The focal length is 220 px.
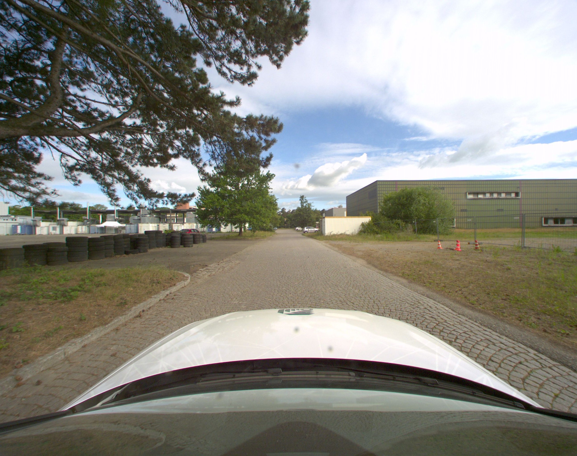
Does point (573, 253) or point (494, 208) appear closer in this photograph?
point (573, 253)

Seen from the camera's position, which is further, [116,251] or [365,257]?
[116,251]

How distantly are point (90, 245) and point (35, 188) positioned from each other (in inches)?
207

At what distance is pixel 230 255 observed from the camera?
11.9 meters

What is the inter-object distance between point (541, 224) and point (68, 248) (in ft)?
225

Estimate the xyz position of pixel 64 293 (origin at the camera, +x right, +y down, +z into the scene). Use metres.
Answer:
(-4.24, 1.22, 4.02)

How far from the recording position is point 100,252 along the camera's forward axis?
1082cm

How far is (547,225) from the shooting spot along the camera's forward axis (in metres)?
43.4

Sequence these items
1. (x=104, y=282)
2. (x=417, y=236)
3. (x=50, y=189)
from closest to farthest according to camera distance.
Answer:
(x=104, y=282)
(x=50, y=189)
(x=417, y=236)

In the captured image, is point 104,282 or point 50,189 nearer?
point 104,282

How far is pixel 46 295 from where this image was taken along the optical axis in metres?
3.77

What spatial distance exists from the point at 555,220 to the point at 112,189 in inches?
3077

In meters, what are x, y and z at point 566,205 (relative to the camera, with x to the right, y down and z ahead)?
(54.98, -4.12, 43.37)

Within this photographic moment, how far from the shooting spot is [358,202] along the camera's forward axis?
54.3m

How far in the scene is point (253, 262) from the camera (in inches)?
384

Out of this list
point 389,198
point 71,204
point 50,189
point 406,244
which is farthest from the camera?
point 389,198

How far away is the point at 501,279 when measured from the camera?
605 cm

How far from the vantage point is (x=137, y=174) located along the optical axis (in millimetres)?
9445

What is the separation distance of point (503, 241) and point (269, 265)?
62.9ft

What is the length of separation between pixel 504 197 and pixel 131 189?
5965cm

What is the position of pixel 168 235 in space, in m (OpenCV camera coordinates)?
(-10.44, 0.75, 18.16)

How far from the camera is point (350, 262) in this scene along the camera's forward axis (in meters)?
9.11

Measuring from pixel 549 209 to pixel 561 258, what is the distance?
54.0m
